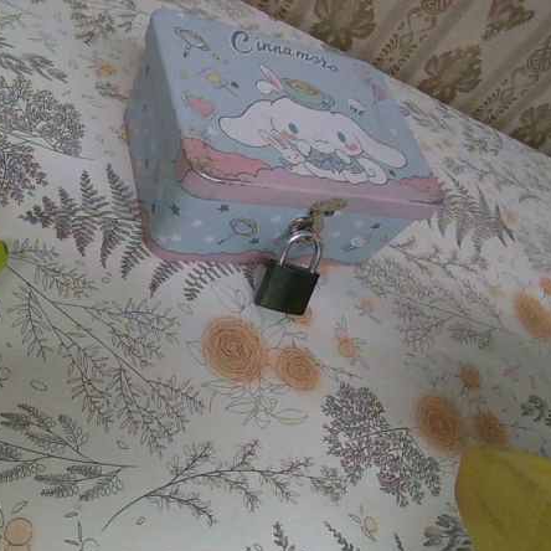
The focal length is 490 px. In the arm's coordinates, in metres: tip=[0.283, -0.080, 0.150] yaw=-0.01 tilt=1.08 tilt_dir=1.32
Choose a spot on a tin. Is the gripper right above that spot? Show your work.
Tin: at (276, 124)
Spot straight below the gripper: (81, 548)
Gap right in the picture ~ 0.064 m
Gap up in the picture ~ 0.204 m
Picture right, in the arm's axes = (cos(yaw), sin(yaw)) = (cos(-0.01), sin(-0.01)) = (1.000, -0.010)
Picture up, in the arm's axes = (-sin(yaw), cos(yaw)) = (0.010, 1.000)
Move = gap right * picture right + gap up * picture up = 0.064 * (1.000, -0.010) + 0.204 * (0.010, 1.000) = (0.066, 0.203) m
New position = tip + move = (0.283, -0.080) + (0.066, 0.203) = (0.349, 0.123) m
Length of the move = sqrt(0.066**2 + 0.203**2) = 0.213 m
Lined up (within 0.02 m)? 0.213 >= 0.02, so no
